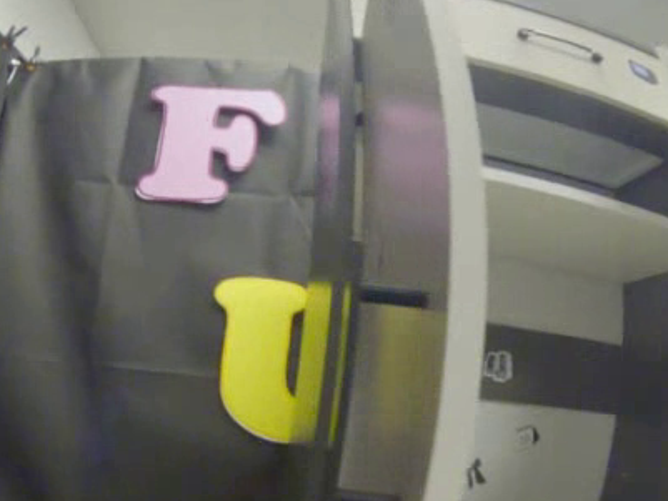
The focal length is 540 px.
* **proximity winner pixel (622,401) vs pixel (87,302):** pixel (622,401)
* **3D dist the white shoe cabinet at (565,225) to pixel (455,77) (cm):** 45.4
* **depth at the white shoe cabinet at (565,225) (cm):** 63.7
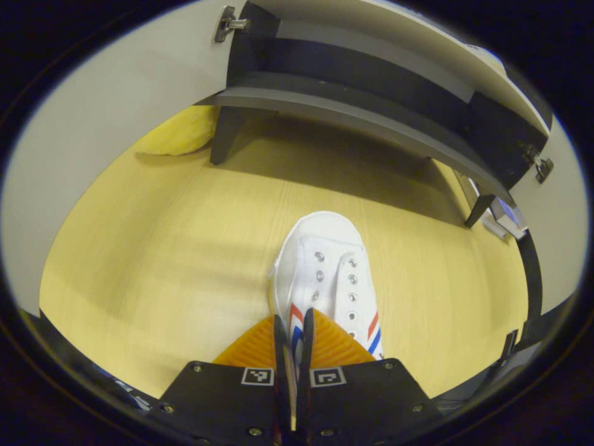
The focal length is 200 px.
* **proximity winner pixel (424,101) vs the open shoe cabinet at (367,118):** open shoe cabinet at (367,118)
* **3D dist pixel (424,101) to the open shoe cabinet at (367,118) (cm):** 29.8
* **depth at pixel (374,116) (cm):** 17.3
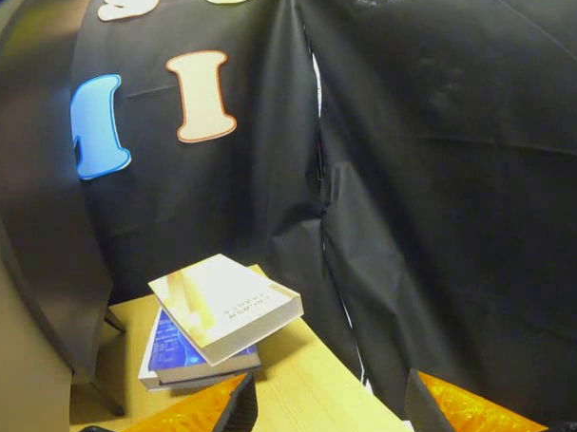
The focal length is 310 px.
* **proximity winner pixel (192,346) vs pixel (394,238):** pixel (192,346)
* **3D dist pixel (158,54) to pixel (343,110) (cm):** 55.4
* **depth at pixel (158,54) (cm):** 65.4
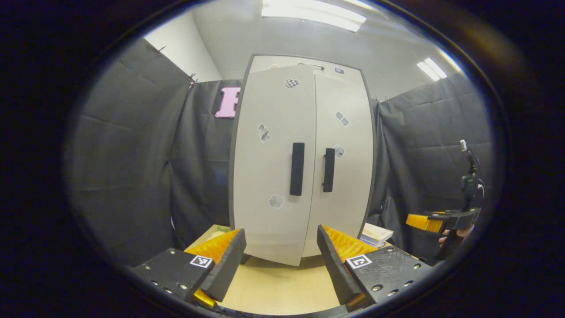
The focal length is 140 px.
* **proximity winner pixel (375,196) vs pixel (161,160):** pixel (161,160)
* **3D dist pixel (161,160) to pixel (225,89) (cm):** 83.8
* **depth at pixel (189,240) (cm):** 80.4
